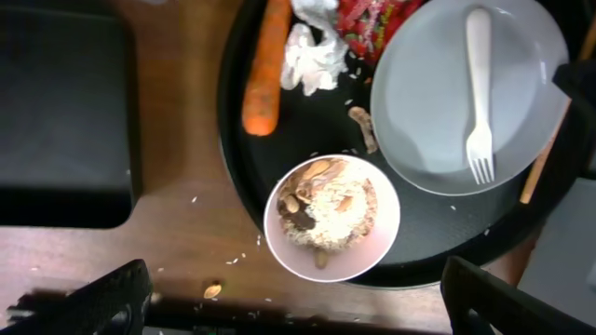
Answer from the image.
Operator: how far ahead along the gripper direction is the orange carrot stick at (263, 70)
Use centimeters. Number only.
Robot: 19.0
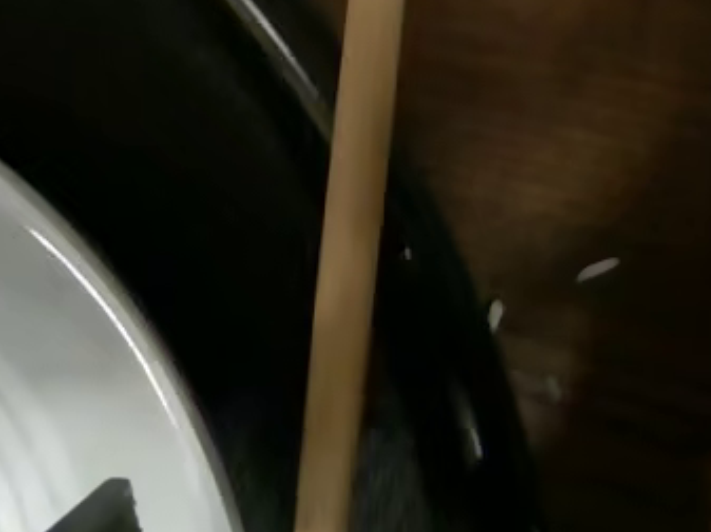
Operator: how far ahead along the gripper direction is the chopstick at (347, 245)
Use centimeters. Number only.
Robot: 1.7
